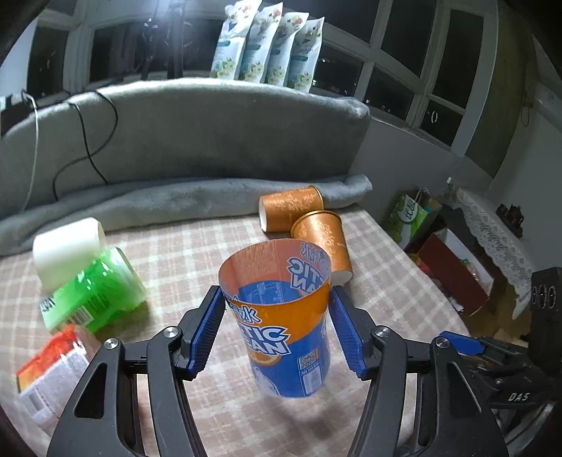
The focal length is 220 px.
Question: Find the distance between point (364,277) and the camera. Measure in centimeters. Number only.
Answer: 29.9

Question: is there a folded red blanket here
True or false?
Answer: False.

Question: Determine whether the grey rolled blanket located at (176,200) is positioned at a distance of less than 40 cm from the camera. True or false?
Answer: True.

